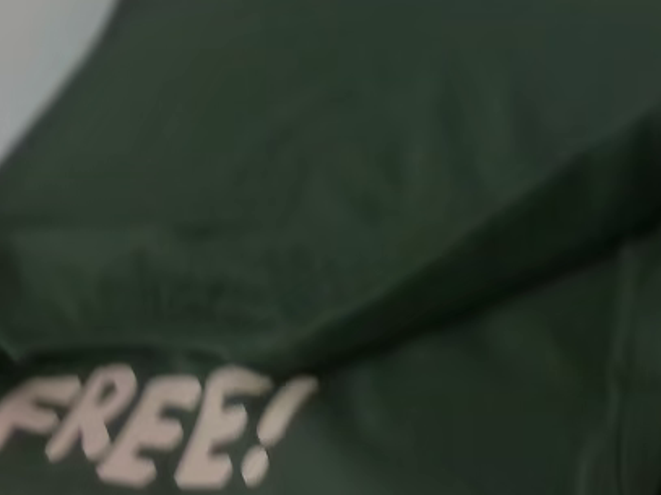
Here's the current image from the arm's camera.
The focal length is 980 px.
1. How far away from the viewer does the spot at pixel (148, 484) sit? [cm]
41.3 cm.
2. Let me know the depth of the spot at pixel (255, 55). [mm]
610 mm.
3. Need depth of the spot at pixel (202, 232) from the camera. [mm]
515 mm.
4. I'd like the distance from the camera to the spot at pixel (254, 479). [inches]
15.1 in.
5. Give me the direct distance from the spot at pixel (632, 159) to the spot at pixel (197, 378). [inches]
8.3 in.
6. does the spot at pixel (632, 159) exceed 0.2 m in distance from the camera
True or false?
True.
